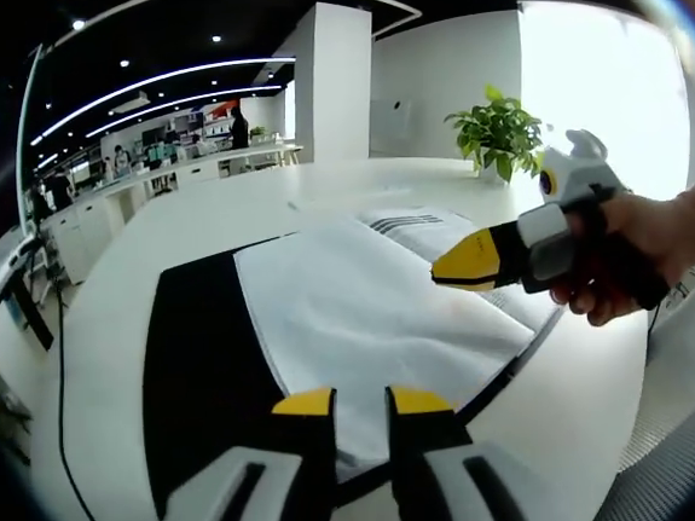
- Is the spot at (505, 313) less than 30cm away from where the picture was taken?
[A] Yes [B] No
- A
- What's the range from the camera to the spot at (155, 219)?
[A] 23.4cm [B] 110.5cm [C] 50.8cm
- C
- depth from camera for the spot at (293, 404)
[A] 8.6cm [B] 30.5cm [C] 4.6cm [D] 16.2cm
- A
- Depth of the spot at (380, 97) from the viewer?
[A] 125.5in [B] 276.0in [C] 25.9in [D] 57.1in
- A
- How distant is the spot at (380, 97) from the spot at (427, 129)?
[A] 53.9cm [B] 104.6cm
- B
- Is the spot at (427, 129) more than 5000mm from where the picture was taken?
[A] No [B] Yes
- A
